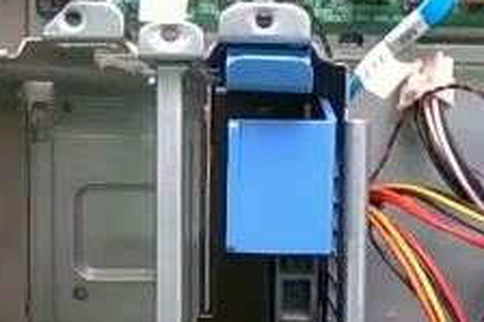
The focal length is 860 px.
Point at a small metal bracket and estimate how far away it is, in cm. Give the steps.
Position in the image: (247, 22)
Opposite edges: (219, 24), (310, 24)
Size in pixels = 310 − 219 = 91 px
Physical size ≈ 1.7 cm
Distance = focal length × physical size / size in pixels = 860 × 1.7 / 91 = 16.1 cm
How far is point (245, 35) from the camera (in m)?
0.16
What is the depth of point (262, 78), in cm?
16.0
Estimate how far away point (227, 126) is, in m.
0.17
